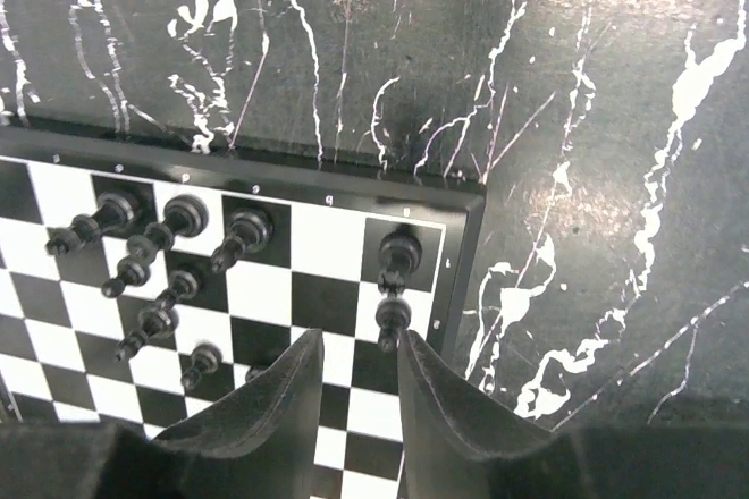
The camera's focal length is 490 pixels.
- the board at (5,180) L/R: left
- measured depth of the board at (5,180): 0.229 m
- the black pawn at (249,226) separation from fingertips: 0.082 m
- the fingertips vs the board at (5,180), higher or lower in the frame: lower
